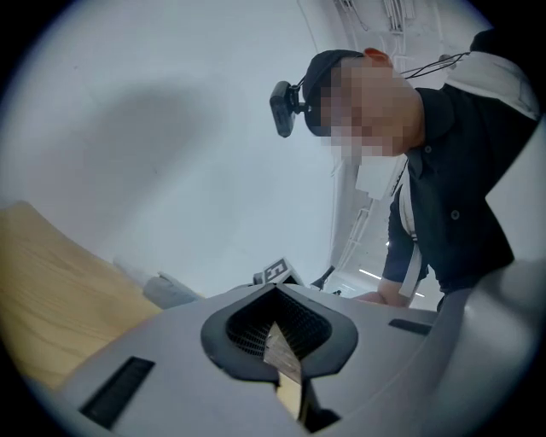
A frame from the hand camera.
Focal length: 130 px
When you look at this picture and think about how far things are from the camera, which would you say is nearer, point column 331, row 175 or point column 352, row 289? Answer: point column 331, row 175
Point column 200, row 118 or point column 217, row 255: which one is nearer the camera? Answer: point column 200, row 118
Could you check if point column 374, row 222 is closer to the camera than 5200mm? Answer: yes
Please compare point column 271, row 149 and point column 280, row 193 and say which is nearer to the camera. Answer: point column 271, row 149
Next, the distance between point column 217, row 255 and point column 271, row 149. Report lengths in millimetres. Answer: 471mm
